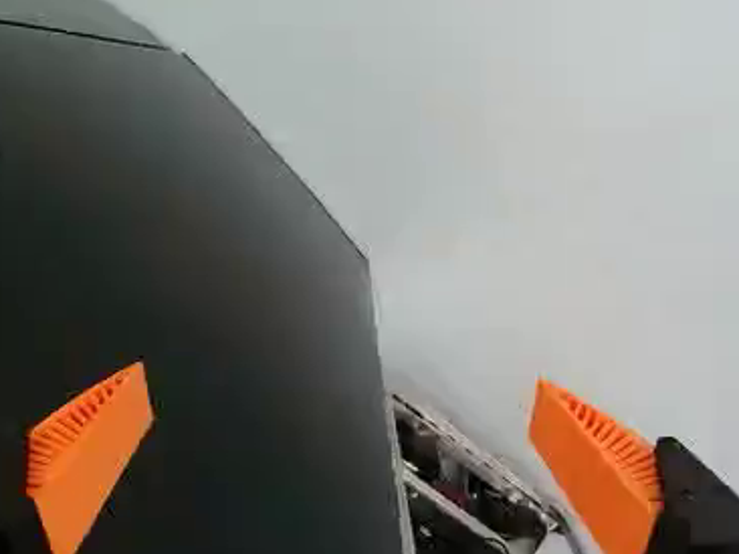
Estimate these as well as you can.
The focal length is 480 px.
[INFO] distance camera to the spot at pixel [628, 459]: 14 centimeters.
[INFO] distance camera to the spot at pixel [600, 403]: 106 centimeters.
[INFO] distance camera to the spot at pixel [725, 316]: 101 centimeters.
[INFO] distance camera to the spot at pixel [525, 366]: 102 centimeters.
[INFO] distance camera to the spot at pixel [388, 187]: 86 centimeters.
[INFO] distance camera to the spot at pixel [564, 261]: 94 centimeters.
